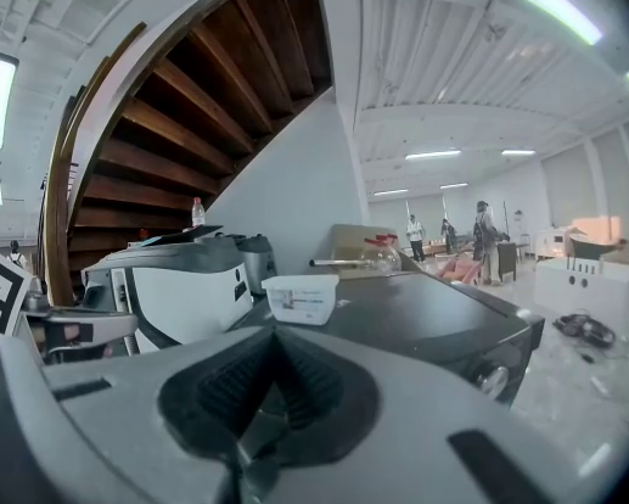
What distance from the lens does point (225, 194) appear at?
159.3 centimetres

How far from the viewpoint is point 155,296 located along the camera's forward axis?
41.2 cm

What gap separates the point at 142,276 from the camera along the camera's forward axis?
15.81 inches

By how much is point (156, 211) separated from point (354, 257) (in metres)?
1.752

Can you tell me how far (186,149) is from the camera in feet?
3.066

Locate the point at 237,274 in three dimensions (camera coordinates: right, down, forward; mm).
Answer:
(-308, 95, 700)

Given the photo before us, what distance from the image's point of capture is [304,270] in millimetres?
1687

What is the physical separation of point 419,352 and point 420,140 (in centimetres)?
377.6

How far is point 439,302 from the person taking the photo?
40.5 centimetres

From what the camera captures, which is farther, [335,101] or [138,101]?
[335,101]

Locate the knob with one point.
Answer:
(490, 382)

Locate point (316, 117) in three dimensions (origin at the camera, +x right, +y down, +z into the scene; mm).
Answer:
(69, -1278, 1517)

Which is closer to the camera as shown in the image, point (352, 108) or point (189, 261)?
point (189, 261)

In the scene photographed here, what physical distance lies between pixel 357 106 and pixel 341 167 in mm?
785

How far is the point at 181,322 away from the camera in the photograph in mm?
439

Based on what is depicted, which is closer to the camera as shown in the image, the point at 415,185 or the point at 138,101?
the point at 138,101

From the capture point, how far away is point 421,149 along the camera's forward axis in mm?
2998

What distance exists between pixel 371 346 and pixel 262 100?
1708 mm
